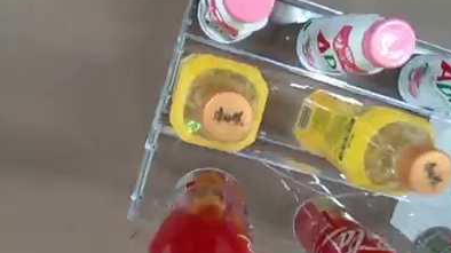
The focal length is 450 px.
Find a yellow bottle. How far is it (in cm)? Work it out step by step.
Position in the image: (380, 147)
Edges: (364, 187), (383, 107)
Span in the image = √((383 − 364)² + (187 − 107)²) = 82 px
True span ≈ 5.9 cm
Depth = focal length × true span ÷ span in the image = 450 × 5.9 ÷ 82 = 32.4 cm
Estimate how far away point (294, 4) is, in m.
0.53
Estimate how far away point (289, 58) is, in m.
0.54
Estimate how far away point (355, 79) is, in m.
0.56
